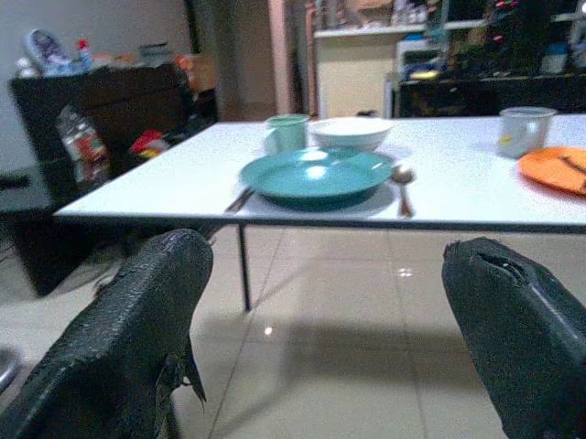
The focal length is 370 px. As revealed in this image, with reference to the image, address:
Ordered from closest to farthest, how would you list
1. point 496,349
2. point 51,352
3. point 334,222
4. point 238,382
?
point 51,352
point 496,349
point 334,222
point 238,382

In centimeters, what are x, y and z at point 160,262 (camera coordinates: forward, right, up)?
(7.6, -2.8, -0.9)

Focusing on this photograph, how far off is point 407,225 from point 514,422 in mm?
404

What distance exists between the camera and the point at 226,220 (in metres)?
0.502

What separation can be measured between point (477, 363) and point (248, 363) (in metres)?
1.072

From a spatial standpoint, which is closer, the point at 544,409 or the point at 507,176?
the point at 544,409

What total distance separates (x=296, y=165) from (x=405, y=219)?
23.9 centimetres

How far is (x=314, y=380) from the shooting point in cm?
100.8

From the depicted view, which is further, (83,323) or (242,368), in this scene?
(242,368)

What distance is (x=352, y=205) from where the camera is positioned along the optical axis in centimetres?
51.0

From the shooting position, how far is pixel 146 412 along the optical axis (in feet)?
0.215

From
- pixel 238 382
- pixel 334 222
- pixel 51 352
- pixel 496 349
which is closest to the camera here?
pixel 51 352

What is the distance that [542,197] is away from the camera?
50.1cm

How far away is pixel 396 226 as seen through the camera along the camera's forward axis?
0.468 m

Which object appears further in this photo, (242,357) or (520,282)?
(242,357)

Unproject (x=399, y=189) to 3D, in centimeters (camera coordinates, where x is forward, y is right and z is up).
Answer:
(55.0, 15.3, 4.6)

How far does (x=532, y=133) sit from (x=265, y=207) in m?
0.476

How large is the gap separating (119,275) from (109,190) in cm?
63.6

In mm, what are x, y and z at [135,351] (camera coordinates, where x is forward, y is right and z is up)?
(62, -27, -22)

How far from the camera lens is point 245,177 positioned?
0.577 metres

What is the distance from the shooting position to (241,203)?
534 mm

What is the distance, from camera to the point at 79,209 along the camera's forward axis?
578mm

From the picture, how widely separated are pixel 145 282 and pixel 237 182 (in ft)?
1.816
